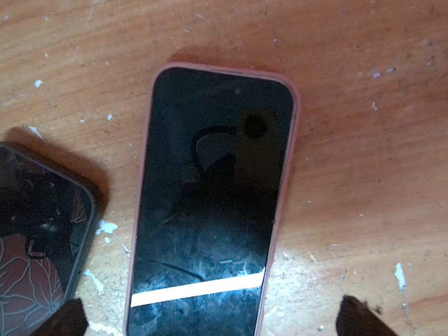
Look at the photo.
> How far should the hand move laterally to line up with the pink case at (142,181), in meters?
left by 0.036 meters
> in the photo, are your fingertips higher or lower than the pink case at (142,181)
lower
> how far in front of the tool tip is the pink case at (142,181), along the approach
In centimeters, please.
6.1 centimeters
